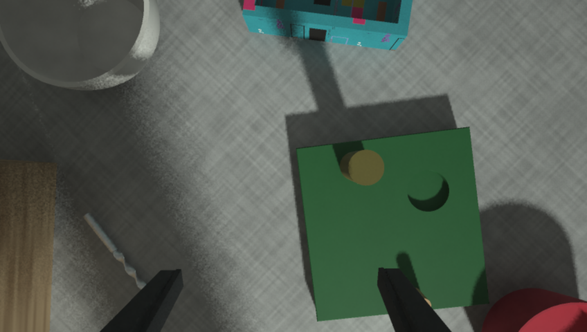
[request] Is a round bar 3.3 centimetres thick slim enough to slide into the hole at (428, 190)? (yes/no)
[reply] no
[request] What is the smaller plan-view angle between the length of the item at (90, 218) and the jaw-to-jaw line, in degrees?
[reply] approx. 52 deg
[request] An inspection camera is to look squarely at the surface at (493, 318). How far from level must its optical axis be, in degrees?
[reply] approx. 12 deg
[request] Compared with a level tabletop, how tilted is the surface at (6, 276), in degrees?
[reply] approx. 90 deg
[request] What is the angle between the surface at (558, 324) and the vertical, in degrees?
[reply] approx. 90 deg
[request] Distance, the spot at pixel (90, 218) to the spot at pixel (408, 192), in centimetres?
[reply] approx. 19.4 centimetres
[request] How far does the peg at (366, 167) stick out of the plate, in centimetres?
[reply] approx. 3.4 centimetres
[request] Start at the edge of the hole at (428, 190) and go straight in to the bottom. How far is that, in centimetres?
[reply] approx. 0.4 centimetres
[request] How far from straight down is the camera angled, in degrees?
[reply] approx. 2 deg
